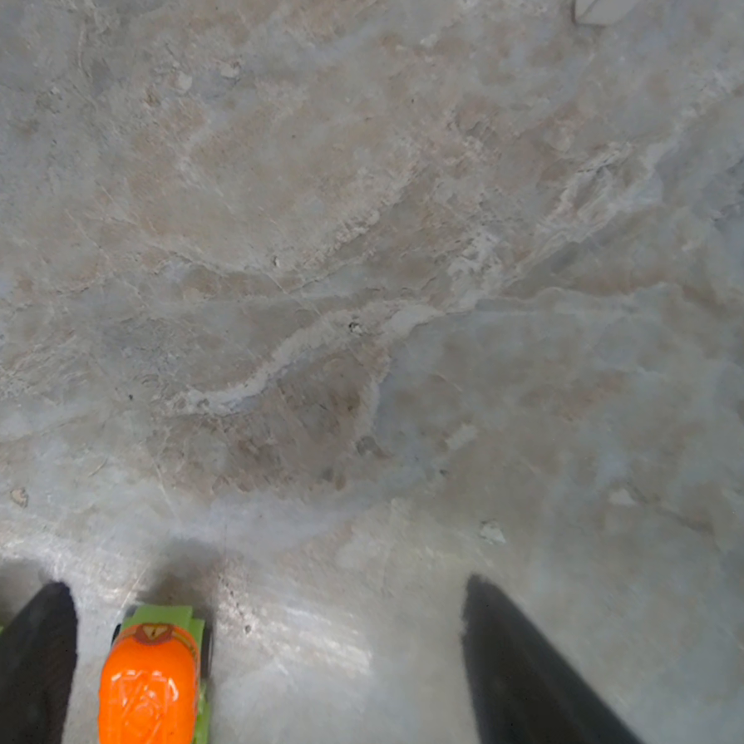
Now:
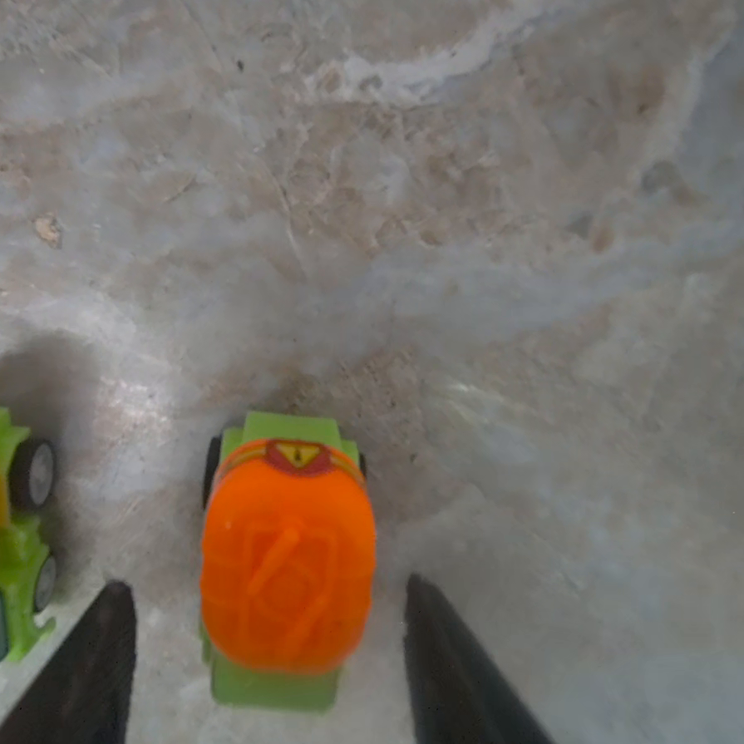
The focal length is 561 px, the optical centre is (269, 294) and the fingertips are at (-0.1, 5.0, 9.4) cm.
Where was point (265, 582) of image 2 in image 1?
[131, 713]
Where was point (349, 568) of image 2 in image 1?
[178, 702]
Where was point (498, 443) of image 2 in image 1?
[298, 613]
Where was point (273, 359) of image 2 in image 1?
[156, 568]
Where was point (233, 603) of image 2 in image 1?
[114, 728]
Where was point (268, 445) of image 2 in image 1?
[138, 627]
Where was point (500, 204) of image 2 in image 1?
[280, 465]
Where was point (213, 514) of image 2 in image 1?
[105, 673]
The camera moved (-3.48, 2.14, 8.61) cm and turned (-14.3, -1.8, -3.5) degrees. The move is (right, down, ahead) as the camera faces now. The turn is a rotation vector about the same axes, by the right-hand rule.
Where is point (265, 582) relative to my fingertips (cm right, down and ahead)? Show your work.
In image 1: (131, 713)
Lens distortion: small
Corrected for the turn = (131, 713) rotated by (14.3, 1.8, 3.5) degrees = (149, 517)
Shift in x = 149 − 265 = -116 px
Pixels from centre = 149 − 269 = -120 px
Depth = (focal length × move right − pixels from centre × move ahead) ÷ shift = (561 × (-3.48) − (-120) × 8.61) ÷ (-116) = (-1952.28 − (-1033.2)) ÷ (-116) = -919.08 ÷ (-116) = 7.9 cm
Right of the camera ≈ 0.0 cm
Down from the camera ≈ 3.8 cm
From the fingertips = (right, down, depth) − fingertips = (0.0, 3.8, 7.9) − (-0.1, 5.0, 9.4) = (0.1, -1.2, -1.5) cm
Would the fingertips close on that exact spot? maybe
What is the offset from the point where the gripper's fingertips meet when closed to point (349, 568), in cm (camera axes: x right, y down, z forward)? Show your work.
In image 1: (178, 702)
Lens distortion: small
Corrected for the turn = (178, 702) rotated by (14.3, 1.8, 3.5) degrees = (189, 512)
Shift in x = 189 − 349 = -160 px
Pixels from centre = 189 − 269 = -80 px
Depth = (focal length × move right − pixels from centre × move ahead) ÷ shift = (561 × (-3.48) − (-80) × 8.61) ÷ (-160) = (-1952.28 − (-688.8)) ÷ (-160) = -1263.48 ÷ (-160) = 7.9 cm
Right of the camera ≈ 1.1 cm
Down from the camera ≈ 3.6 cm
From the fingertips = (right, down, depth) − fingertips = (1.1, 3.6, 7.9) − (-0.1, 5.0, 9.4) = (1.2, -1.4, -1.5) cm
Would the fingertips close on that exact spot? no
